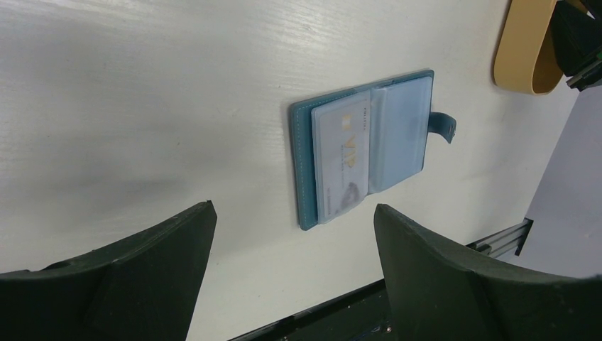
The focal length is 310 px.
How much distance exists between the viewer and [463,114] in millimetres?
351

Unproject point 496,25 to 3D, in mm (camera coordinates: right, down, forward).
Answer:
(205, -160, 326)

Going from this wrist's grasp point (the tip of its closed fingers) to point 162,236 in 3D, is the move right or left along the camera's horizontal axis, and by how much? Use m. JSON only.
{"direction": "left", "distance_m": 0.041}

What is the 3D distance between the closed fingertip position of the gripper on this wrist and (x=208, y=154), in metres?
0.07

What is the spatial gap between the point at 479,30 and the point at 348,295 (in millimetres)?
313

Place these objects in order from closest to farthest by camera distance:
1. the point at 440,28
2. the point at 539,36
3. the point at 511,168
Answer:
the point at 440,28
the point at 539,36
the point at 511,168

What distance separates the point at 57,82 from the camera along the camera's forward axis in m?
0.13

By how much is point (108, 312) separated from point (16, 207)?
0.11m

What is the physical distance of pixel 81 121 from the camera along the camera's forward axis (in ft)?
0.47

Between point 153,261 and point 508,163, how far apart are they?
1.812 feet

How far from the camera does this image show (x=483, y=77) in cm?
34.8

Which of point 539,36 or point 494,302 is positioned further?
point 539,36

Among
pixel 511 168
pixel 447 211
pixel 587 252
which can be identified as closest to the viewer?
pixel 447 211

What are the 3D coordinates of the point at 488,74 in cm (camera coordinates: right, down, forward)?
(21.3, -11.6, 35.4)

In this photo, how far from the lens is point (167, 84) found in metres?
0.16

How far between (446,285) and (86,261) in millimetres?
89

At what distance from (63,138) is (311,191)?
0.15 metres

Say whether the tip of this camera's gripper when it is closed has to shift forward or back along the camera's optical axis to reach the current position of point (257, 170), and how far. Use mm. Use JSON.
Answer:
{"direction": "forward", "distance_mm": 62}

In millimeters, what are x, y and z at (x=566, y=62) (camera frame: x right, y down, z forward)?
(275, -118, 321)

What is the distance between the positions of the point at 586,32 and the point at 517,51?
2.24 inches

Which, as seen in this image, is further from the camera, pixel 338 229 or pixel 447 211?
pixel 447 211

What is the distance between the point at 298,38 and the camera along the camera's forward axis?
0.638 feet

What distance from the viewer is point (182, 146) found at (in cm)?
17.5

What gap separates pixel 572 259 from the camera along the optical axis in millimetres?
638

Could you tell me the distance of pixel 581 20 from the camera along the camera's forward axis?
300 millimetres

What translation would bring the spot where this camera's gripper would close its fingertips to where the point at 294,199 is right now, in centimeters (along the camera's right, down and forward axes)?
(-0.3, 0.4, 9.3)

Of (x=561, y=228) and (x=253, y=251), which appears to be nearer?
(x=253, y=251)
